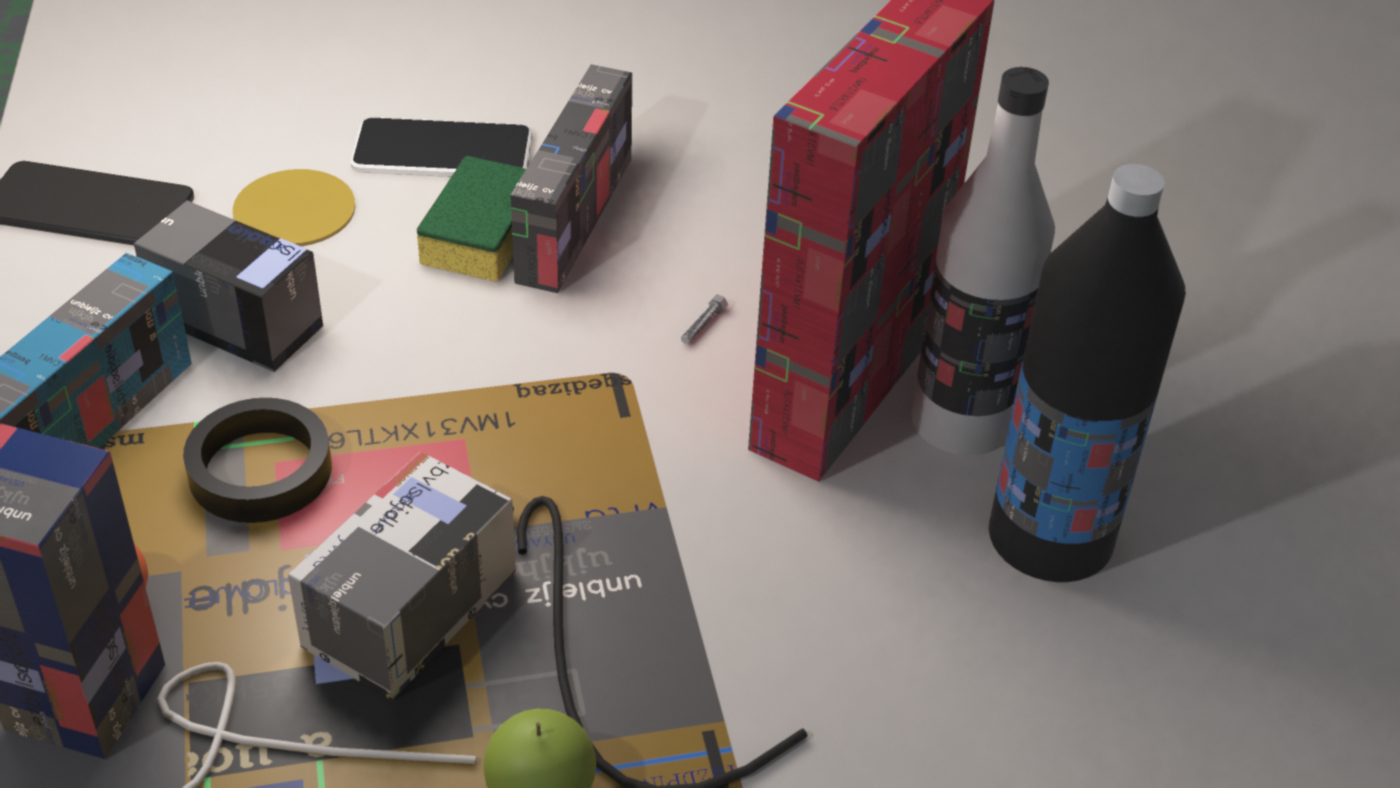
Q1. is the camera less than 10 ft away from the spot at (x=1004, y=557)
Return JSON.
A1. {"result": true}

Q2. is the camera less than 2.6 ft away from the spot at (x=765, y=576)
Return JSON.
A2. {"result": false}

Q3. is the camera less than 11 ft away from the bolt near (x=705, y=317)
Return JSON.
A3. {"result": true}

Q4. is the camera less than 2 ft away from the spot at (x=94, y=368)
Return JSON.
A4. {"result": false}

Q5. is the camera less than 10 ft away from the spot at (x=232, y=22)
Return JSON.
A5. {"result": true}

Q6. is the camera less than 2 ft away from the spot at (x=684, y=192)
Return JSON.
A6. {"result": false}

